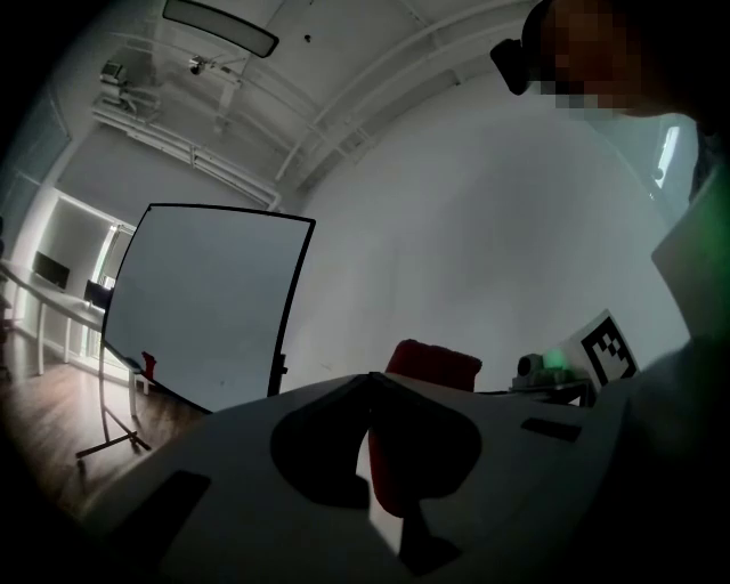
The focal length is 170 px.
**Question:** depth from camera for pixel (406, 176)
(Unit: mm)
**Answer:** 965 millimetres

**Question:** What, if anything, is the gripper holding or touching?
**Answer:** It is unclear whether the dark gripper is touching anything, as a red object is visible behind and between its jaws.

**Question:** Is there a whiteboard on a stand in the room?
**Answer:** Yes, there is.

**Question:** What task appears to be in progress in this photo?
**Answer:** No specific task is evident; the gripper appears to be idle above or near a pale surface while a person is close by.

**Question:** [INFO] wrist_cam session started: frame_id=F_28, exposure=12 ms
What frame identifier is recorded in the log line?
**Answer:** The recorded frame identifier is F_28.

